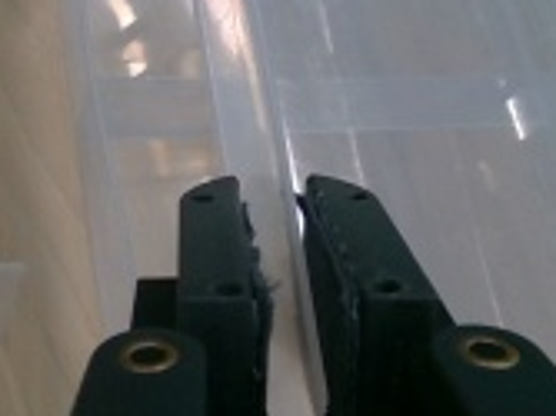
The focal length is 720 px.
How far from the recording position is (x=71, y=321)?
252 millimetres

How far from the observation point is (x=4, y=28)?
28.2cm

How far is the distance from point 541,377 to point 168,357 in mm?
36

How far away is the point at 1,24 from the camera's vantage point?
28.2 cm

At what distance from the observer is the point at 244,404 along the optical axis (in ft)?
0.262

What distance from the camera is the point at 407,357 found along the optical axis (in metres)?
0.080

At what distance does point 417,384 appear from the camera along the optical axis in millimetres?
77

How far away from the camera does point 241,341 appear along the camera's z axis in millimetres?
79

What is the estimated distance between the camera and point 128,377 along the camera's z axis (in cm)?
6.8

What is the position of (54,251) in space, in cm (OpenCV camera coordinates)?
(-8.2, 1.6, 25.9)

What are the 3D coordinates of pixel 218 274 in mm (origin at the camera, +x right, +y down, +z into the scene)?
(-7, 8, 84)

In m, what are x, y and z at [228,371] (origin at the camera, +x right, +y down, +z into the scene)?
(-0.006, 0.018, 0.079)

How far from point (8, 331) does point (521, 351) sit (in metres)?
0.207

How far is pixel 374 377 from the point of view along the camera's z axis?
0.264 ft
